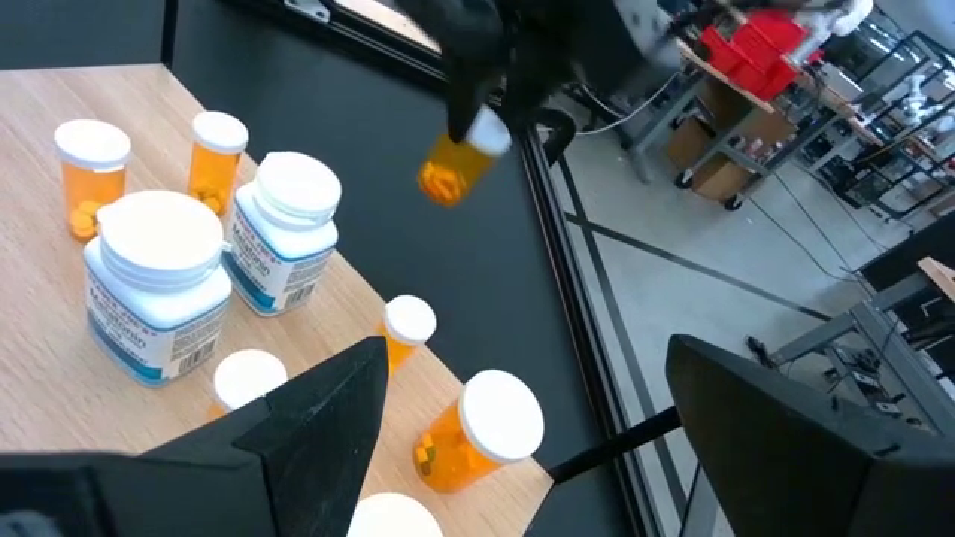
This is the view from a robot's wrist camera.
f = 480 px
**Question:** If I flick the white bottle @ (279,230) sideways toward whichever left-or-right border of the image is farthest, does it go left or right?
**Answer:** right

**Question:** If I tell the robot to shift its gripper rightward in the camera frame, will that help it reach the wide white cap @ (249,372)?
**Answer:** no

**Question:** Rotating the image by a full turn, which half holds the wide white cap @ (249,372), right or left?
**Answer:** left

